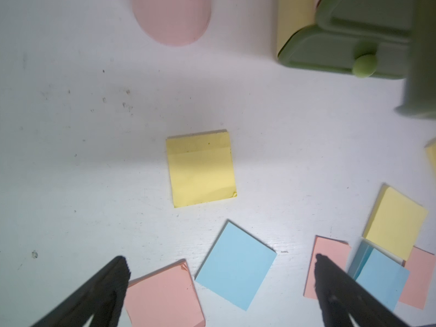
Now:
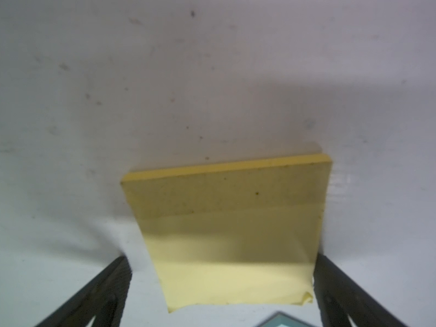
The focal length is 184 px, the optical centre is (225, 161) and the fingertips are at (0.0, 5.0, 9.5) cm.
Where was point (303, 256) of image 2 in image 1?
[229, 168]
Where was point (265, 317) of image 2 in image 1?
[222, 224]
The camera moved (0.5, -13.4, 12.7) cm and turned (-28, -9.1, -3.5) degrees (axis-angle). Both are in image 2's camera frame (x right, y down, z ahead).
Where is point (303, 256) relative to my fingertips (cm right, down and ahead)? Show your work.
Same point in image 1: (229, 168)
Lens distortion: small
Corrected for the turn = (229, 168) rotated by (28, 9.1, 3.5) degrees = (264, 72)
Shift in y = 72 - 256 = -184 px
Pixels from centre = 72 - 161 = -89 px
Depth = (focal length * move down - pixels from centre * move ahead) / shift = (184 * (-13.4) - (-89) * 12.7) / (-184) = (-2465.6 - (-1130.3)) / (-184) = -1335.3 / (-184) = 7.3 cm
Right of the camera ~ 3.1 cm
Down from the camera ~ 3.5 cm
From the fingertips = (right, down, depth) - fingertips = (3.1, 3.5, 7.3) - (0.0, 5.0, 9.5) = (3.1, -1.5, -2.2) cm
Between the fingers? no
